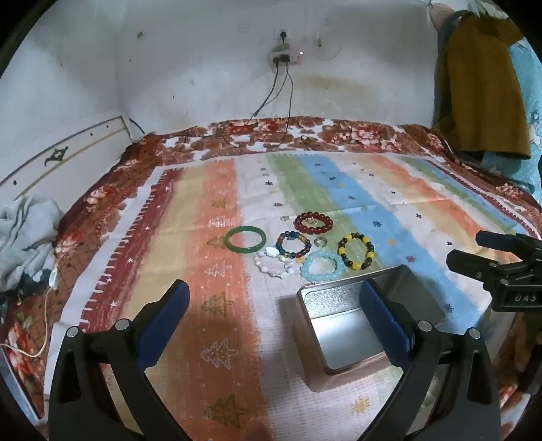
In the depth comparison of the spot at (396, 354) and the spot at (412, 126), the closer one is the spot at (396, 354).
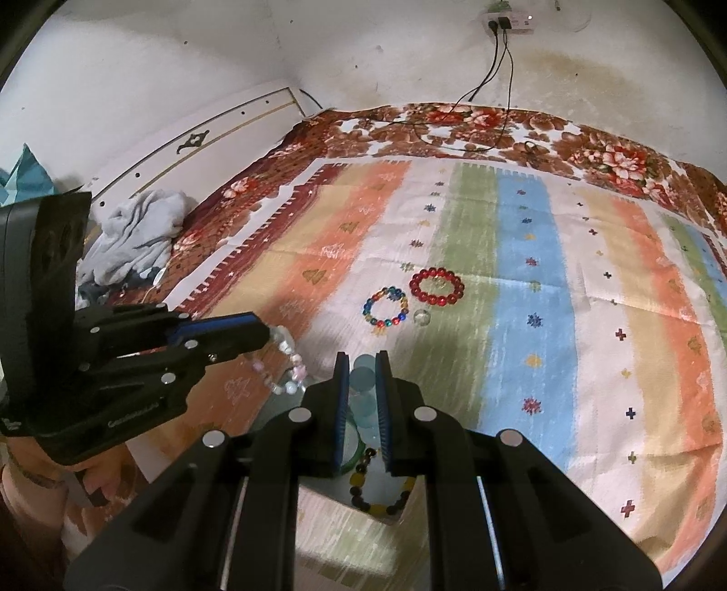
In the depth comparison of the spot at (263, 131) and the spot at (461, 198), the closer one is the spot at (461, 198).
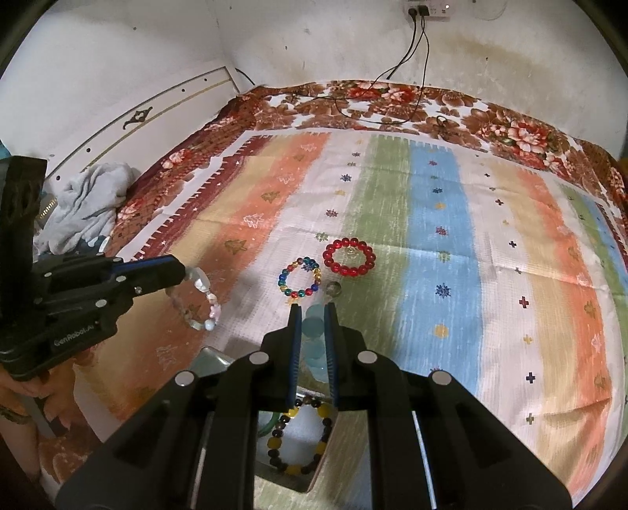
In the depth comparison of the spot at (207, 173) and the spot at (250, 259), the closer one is the spot at (250, 259).
